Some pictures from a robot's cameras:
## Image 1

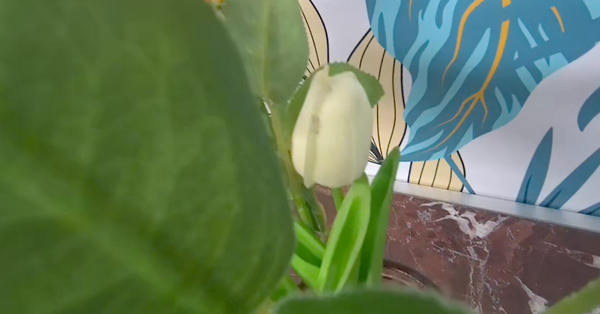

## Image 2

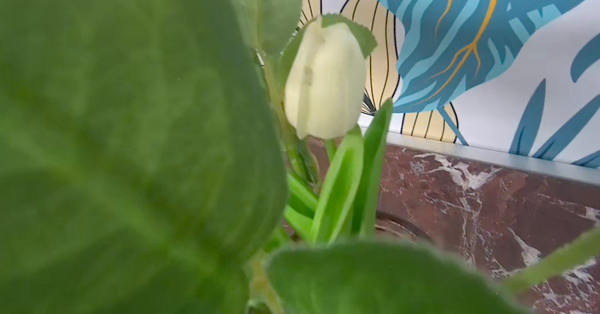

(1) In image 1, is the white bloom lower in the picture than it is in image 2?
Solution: yes
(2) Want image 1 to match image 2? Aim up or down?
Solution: down
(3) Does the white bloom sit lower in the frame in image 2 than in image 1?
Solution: no
